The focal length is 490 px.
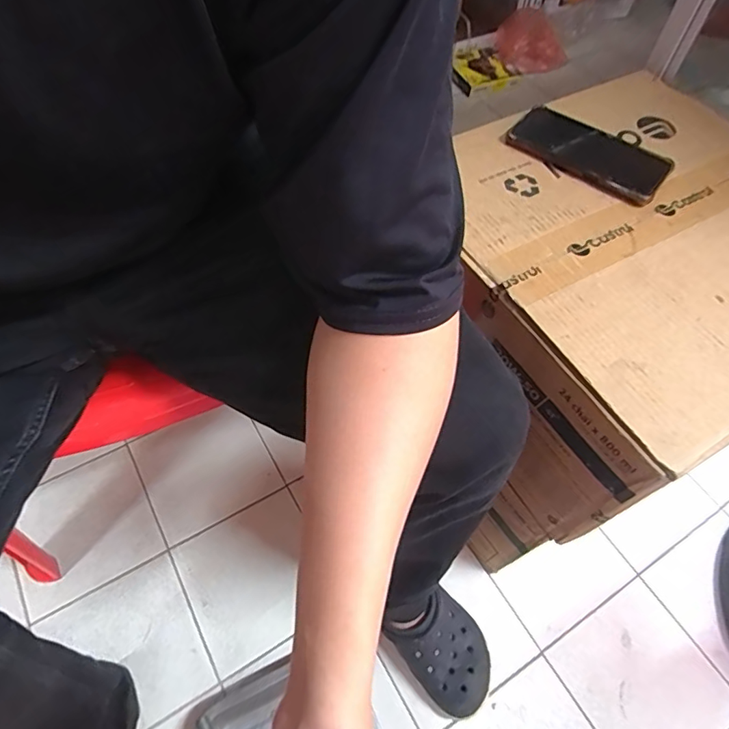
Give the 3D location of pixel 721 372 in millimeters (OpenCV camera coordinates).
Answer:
(288, 7, 398)

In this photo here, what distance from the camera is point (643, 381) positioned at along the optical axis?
38.7 centimetres

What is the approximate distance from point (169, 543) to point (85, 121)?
0.707 m

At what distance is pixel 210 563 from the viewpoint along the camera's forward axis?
0.744 m

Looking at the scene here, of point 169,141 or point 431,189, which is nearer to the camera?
point 169,141

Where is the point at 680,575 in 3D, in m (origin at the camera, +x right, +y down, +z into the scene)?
(0.494, 0.331, 0.765)

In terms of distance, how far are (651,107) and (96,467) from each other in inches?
37.44

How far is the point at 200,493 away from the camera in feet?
2.628

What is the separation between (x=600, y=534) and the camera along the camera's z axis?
2.562 ft

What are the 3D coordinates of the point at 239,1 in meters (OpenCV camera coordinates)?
(-0.042, -0.122, 0.167)

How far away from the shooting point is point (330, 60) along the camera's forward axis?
0.182m

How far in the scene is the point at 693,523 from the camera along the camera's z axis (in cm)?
81.3

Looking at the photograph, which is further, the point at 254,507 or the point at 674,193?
the point at 254,507

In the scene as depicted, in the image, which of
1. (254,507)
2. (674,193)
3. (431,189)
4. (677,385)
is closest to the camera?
(431,189)

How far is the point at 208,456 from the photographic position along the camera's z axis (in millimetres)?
833

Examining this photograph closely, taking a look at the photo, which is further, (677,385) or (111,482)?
(111,482)

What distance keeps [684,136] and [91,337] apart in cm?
64.9

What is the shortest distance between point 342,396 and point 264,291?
0.331 feet

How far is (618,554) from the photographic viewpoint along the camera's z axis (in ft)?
2.526

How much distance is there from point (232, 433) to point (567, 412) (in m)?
0.605

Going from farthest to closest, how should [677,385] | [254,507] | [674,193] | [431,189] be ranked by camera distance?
[254,507], [674,193], [677,385], [431,189]

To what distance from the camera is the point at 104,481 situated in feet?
2.640

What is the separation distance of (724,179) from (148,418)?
648 millimetres
